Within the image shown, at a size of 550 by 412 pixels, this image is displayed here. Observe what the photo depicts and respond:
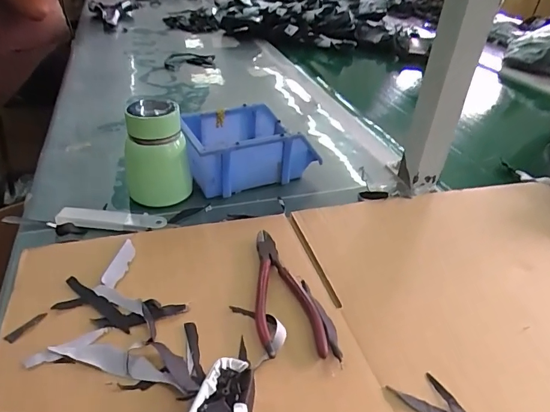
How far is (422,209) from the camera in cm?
52.5

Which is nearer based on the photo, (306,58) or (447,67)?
(447,67)

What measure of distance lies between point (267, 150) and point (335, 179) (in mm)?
109

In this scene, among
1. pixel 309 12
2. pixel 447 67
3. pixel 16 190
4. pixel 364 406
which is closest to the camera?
pixel 364 406

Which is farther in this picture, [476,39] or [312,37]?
[312,37]

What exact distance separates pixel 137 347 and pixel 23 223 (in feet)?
0.826

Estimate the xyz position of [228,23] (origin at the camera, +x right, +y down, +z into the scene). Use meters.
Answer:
(-0.137, -0.538, 1.224)

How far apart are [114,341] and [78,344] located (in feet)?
0.096

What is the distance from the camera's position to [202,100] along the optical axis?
0.816m

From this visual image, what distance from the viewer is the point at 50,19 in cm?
124.6

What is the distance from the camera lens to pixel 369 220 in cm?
51.0

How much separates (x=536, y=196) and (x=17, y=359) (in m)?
0.620

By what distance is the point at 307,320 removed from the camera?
0.376 metres

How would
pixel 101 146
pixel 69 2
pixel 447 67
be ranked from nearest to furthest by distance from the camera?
pixel 447 67, pixel 101 146, pixel 69 2

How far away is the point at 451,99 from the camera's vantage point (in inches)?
20.50

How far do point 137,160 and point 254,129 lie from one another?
20.6 centimetres

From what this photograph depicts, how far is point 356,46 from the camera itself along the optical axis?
1173 millimetres

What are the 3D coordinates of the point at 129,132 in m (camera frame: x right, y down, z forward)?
(-0.173, -0.088, 0.488)

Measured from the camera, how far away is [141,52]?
3.664 ft

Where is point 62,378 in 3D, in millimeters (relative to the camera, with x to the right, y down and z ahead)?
(-166, 135, 318)

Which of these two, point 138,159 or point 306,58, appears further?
point 306,58

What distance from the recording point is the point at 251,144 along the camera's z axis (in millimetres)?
529

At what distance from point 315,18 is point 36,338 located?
1.103 m
